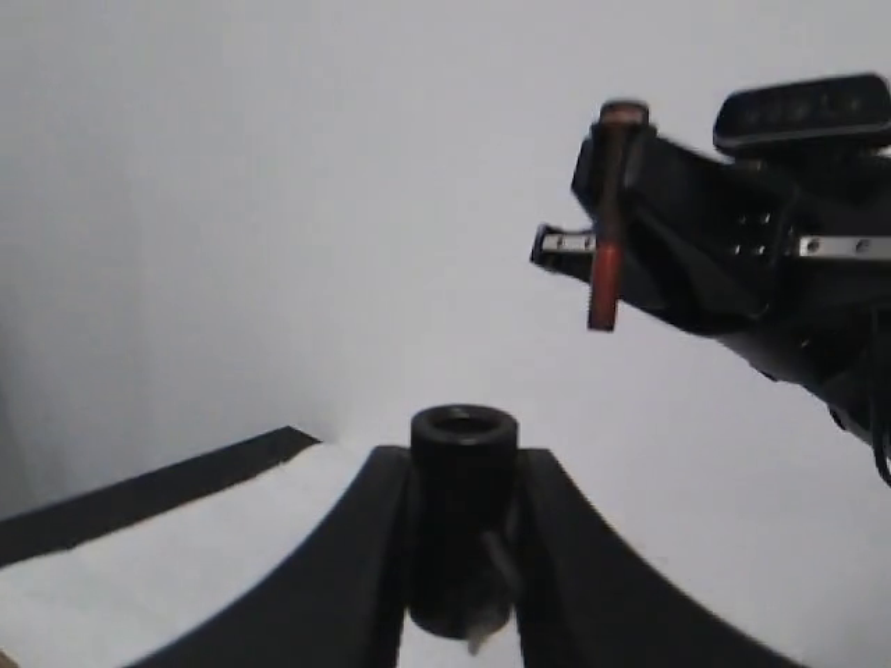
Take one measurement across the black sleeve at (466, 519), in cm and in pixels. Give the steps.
Actual size: about 3.8 cm
Endpoints: (465, 640), (467, 405)
Size in pixels = sqrt((467 - 465)^2 + (640 - 405)^2) = 235 px
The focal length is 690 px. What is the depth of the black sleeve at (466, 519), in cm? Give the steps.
Distance from the camera = focal length * actual size / size in pixels = 690 * 3.8 / 235 = 11.2 cm
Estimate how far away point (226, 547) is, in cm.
64.3
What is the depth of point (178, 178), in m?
0.933
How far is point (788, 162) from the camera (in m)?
0.298
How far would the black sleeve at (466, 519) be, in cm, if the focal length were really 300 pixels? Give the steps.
Distance from the camera = focal length * actual size / size in pixels = 300 * 3.8 / 235 = 4.9 cm
